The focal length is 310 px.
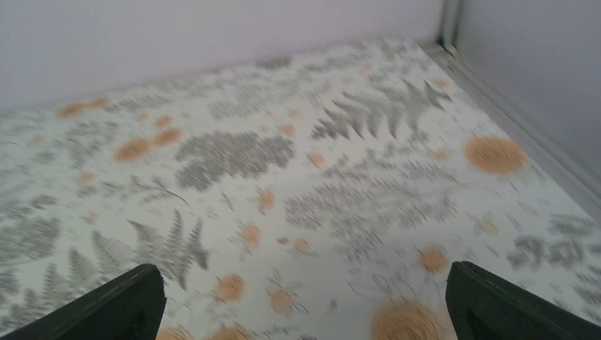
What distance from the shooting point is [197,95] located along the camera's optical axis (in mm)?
407

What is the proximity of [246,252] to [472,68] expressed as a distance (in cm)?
37.7

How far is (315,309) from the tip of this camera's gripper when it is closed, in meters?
0.11

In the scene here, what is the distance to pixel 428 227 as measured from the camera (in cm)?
21.8

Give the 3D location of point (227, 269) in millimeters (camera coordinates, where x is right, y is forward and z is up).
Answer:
(-53, 217, -69)

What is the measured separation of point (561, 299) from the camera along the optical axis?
0.566 feet

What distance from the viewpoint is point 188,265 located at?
22.3 cm

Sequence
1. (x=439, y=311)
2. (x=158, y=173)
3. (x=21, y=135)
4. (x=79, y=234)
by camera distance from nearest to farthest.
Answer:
(x=439, y=311), (x=79, y=234), (x=158, y=173), (x=21, y=135)

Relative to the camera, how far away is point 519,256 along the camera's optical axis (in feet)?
0.64

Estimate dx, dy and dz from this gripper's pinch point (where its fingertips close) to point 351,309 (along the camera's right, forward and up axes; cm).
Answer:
(2.9, 9.0, -5.0)

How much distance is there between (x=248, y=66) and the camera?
44.6cm

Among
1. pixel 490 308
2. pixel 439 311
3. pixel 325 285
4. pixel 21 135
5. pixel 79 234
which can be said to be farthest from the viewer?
pixel 21 135

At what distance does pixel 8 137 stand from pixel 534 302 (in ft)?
1.83

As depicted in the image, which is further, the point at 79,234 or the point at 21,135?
the point at 21,135

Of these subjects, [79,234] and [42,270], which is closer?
[42,270]

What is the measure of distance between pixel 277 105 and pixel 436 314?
0.879 feet

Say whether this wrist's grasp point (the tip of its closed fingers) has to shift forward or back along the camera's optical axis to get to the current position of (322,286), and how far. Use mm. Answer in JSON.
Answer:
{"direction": "forward", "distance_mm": 103}

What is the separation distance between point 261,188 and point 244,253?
0.06 m

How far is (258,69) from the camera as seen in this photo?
17.09 inches

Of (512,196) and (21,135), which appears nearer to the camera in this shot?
(512,196)

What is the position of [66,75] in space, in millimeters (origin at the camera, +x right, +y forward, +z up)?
(-337, 431, 139)

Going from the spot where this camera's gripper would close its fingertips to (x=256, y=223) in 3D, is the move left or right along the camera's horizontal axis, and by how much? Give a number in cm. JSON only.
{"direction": "left", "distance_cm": 3.8}

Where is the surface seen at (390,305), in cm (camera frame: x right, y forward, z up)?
(5.4, 18.4, -8.1)

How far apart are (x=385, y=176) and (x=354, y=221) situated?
53 mm

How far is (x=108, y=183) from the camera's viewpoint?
11.92 inches

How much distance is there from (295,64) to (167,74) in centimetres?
19.2

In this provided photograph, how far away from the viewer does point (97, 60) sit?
422 millimetres
